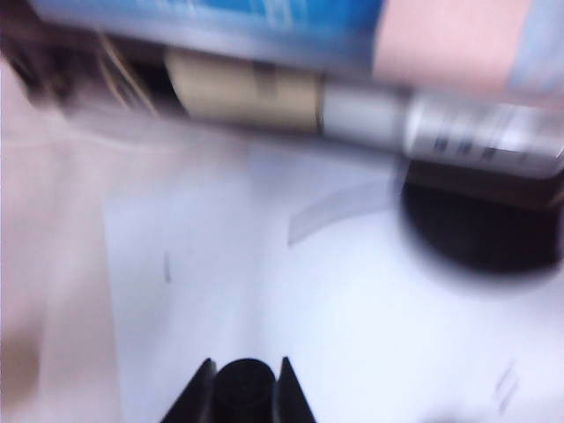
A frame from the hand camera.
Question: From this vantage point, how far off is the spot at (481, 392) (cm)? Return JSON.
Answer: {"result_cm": 20.7}

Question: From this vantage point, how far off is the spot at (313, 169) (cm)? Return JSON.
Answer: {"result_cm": 26.7}

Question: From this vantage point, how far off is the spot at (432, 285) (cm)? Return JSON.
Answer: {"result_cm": 22.9}

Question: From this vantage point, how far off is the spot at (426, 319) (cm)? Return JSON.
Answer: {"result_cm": 22.3}

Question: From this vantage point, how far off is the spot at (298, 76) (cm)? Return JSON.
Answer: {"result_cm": 20.8}

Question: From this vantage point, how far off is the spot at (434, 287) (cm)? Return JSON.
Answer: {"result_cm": 22.9}

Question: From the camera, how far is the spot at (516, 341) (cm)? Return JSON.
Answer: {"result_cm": 21.2}

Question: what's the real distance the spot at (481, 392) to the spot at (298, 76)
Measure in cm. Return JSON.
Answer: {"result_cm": 18.9}

